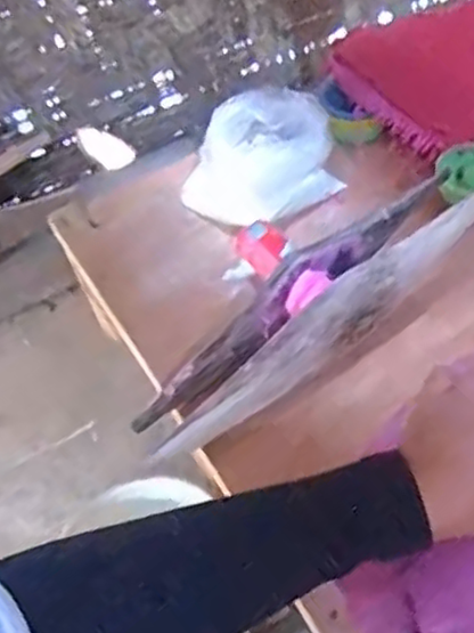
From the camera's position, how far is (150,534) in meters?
0.418

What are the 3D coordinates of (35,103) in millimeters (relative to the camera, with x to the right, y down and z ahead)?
(-225, -246, 903)

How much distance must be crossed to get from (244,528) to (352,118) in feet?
1.324

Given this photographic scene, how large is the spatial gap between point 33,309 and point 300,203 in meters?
0.408

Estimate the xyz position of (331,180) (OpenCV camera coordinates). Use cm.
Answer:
(8.4, -12.0, 65.9)

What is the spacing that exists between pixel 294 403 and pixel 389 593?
15.6 centimetres

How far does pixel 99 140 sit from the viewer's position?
96.1 centimetres

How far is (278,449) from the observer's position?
0.534 metres

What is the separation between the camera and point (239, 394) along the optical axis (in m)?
0.517

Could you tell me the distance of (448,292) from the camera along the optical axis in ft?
1.883

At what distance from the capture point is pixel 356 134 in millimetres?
675

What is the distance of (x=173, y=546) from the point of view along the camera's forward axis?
1.369ft

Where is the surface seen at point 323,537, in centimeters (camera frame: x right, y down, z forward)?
(4.8, 11.8, 41.3)

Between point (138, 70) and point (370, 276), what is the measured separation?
0.530 metres

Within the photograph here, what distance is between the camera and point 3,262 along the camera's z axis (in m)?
0.873

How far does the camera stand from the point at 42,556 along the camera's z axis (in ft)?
1.355
